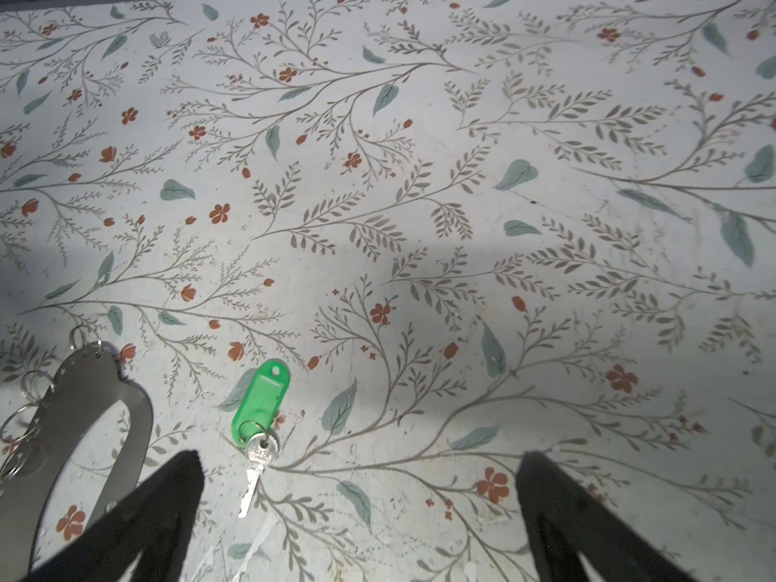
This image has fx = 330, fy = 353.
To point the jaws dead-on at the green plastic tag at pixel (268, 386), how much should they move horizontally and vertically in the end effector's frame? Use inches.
left by 2.1 inches / down by 2.2 inches
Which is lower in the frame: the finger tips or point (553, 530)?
point (553, 530)
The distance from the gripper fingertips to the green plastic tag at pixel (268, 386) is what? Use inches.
around 4.8 inches
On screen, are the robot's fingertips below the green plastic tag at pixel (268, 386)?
yes
